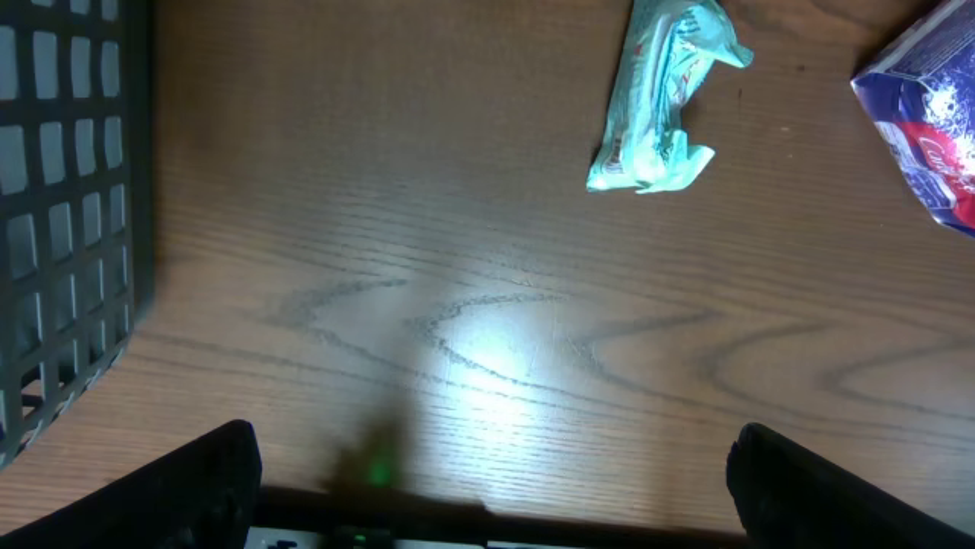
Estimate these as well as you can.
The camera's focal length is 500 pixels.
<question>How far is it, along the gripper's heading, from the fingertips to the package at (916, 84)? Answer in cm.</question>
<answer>Something like 20.4 centimeters.</answer>
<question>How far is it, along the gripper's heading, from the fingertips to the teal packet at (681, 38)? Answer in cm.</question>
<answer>Something like 20.3 centimeters.</answer>
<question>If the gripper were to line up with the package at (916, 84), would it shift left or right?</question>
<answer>It's right for the package at (916, 84).</answer>
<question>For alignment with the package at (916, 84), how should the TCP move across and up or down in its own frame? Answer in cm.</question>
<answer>To line the gripper up with the package at (916, 84) in its own frame, it should move 22.2 centimeters to the right and 4.9 centimeters up.</answer>
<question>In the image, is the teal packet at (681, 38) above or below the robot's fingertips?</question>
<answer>The teal packet at (681, 38) appears above the robot's fingertips in the image.</answer>
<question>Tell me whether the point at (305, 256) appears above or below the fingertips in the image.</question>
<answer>In the image, the point at (305, 256) is above the fingertips.</answer>
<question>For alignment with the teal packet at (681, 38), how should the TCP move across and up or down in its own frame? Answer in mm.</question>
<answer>The gripper should go 96 millimeters to the right and 70 millimeters up.</answer>
